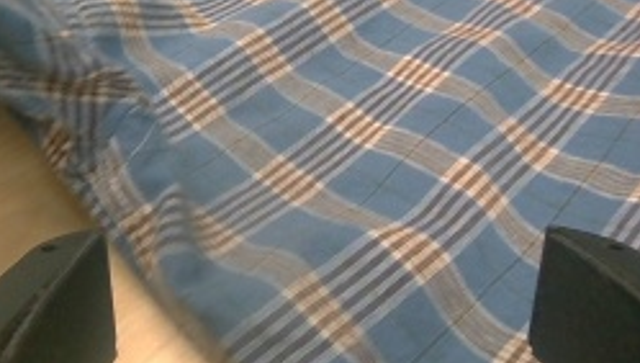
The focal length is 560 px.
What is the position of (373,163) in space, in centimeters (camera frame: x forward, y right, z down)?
(18.2, 1.7, -0.5)

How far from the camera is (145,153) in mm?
151

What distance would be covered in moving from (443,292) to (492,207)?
1.41 inches

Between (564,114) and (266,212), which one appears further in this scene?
(564,114)

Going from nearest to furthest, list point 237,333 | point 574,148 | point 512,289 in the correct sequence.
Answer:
point 237,333
point 512,289
point 574,148

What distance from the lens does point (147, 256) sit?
143mm

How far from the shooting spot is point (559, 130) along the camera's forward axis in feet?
0.65

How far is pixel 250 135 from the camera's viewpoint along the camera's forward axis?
187mm

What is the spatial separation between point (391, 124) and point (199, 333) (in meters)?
0.10

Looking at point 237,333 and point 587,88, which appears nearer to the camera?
point 237,333

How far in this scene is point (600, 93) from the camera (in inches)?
8.29

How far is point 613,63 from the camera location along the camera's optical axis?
0.22m

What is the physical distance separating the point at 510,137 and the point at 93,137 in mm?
132

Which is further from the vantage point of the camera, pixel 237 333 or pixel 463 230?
pixel 463 230

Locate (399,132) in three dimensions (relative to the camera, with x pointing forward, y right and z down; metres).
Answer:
(0.191, 0.026, -0.016)

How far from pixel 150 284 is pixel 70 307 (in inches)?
2.72

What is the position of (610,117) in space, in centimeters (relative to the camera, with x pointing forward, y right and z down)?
(20.3, 9.9, -2.1)

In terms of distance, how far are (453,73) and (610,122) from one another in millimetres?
55

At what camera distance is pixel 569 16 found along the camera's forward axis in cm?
23.8

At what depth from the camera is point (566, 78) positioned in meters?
0.21

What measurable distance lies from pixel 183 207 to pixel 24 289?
0.242ft

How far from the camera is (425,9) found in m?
0.24

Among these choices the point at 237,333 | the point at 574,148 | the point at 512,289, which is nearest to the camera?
the point at 237,333
